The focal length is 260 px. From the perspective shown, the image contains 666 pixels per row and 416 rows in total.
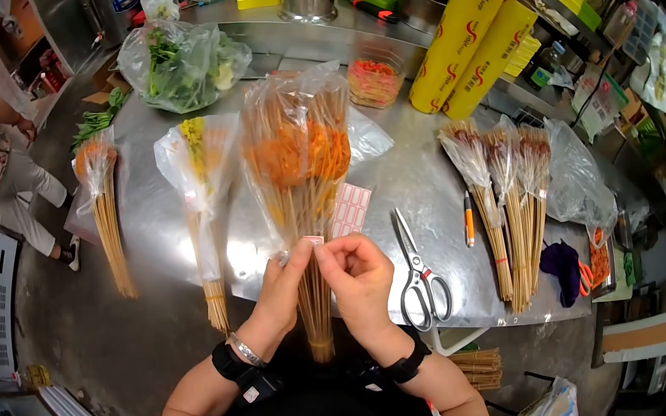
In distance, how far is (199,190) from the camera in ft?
1.276

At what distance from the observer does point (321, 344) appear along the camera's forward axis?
34.7 centimetres

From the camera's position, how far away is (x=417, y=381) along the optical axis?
0.251m

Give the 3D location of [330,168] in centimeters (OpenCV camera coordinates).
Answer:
(-0.3, -3.6, 23.8)

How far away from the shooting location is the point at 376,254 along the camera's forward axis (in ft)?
0.861

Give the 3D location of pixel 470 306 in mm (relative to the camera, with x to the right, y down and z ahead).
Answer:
(261, 186, 413)

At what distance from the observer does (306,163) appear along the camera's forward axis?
0.738 feet

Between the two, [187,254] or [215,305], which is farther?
[187,254]

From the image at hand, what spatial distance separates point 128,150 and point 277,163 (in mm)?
500

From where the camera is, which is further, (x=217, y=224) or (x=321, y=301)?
(x=217, y=224)

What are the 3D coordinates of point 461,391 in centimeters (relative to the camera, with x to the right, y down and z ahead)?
(16.8, 23.5, 23.8)

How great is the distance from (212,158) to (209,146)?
30 millimetres

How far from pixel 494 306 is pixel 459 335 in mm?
379

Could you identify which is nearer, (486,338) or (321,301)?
(321,301)

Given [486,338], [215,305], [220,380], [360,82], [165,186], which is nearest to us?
[220,380]

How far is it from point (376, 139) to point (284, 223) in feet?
1.124

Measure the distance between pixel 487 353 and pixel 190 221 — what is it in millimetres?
950

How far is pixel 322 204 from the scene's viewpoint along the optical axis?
10.10 inches

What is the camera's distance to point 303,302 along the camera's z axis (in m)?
0.315

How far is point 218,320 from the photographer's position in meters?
0.331

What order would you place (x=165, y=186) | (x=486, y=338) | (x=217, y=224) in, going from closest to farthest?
(x=217, y=224) → (x=165, y=186) → (x=486, y=338)

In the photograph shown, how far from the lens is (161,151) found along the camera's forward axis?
0.411 metres

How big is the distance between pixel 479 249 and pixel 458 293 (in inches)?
4.26
